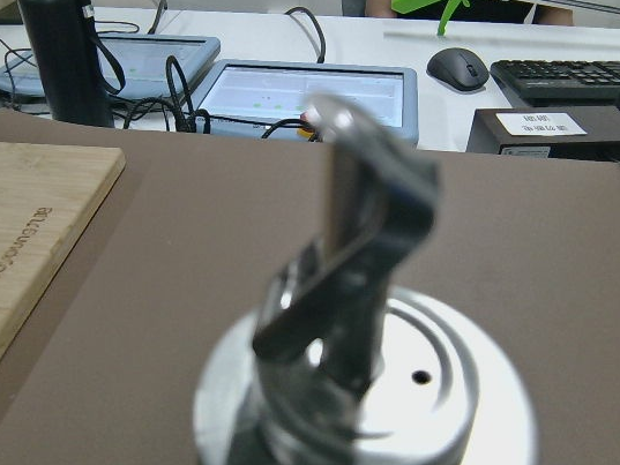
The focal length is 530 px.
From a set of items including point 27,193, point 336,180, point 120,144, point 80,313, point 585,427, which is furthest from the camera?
point 120,144

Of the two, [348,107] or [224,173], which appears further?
[224,173]

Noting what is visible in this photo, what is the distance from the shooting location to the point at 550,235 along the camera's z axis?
14.77 inches

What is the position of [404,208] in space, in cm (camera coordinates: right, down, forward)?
(1.1, -0.3, 6.3)

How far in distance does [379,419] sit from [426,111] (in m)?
0.71

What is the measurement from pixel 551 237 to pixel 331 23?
0.79 meters

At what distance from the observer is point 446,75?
818 mm

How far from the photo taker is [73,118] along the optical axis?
627 mm

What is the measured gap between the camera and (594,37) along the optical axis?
39.16 inches

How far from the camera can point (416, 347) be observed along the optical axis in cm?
8.5

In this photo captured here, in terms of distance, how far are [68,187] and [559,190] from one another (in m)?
0.37

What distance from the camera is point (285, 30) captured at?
998mm

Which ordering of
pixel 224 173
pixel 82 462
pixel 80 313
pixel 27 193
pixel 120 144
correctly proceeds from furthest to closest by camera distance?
pixel 120 144, pixel 224 173, pixel 27 193, pixel 80 313, pixel 82 462

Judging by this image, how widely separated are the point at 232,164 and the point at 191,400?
0.730 ft

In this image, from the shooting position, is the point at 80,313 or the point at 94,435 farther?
the point at 80,313

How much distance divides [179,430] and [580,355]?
0.21 metres

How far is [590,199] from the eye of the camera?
16.17 inches

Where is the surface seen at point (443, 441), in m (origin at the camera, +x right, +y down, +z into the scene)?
(0.019, 0.029, 0.075)

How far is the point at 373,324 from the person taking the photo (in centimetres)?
7.4

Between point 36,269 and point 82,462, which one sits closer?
point 82,462

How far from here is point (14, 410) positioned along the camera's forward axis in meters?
0.26

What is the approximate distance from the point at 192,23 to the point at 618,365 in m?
0.95

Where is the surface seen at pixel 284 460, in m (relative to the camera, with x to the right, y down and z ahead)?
(-0.004, 0.033, 0.078)
